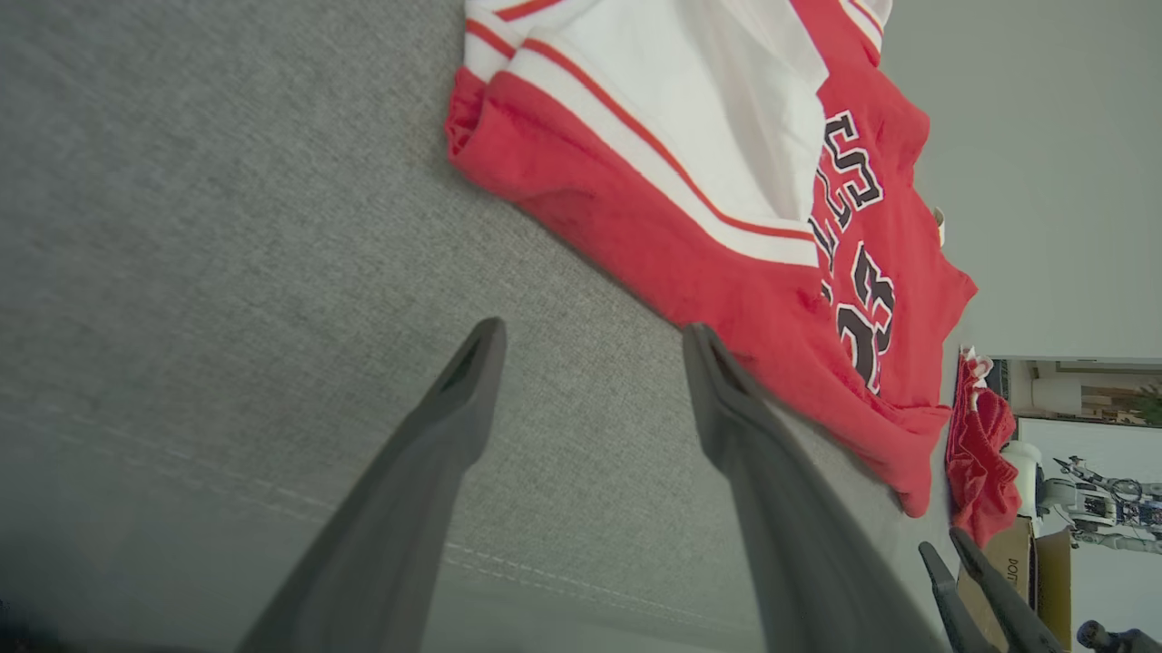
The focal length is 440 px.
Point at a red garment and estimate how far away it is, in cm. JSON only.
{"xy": [982, 474], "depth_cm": 40.1}
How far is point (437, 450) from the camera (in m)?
0.073
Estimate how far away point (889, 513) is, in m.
0.329
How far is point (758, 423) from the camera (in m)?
0.075
